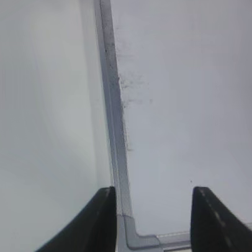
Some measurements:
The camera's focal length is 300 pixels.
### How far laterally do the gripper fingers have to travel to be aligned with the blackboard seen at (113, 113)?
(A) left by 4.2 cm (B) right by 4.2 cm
(A)

